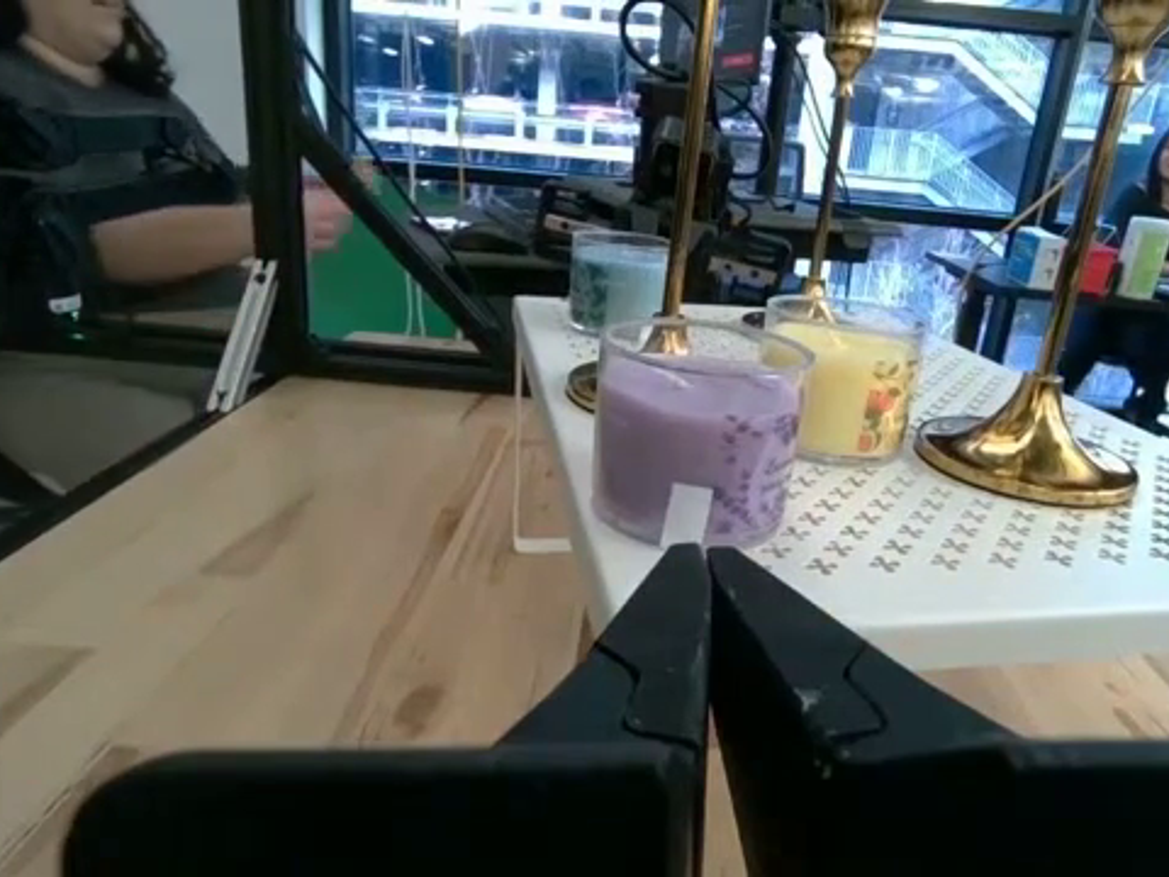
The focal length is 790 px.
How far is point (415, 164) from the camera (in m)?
3.527
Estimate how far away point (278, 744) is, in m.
0.320
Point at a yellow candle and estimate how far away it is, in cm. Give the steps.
Location: (865, 364)
Edge pixels: (843, 327), (843, 459)
Size in the image = 459 − 327 = 132 px
Physical size ≈ 4.0 cm
Depth = focal length × physical size ÷ size in the image = 790 × 4.0 ÷ 132 = 23.9 cm
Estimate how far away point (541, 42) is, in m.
3.356
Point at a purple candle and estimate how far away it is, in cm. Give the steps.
Location: (700, 412)
Edge pixels: (596, 426), (796, 440)
Size in the image = √((796 − 596)² + (440 − 426)²) = 200 px
Physical size ≈ 4.7 cm
Depth = focal length × physical size ÷ size in the image = 790 × 4.7 ÷ 200 = 18.6 cm
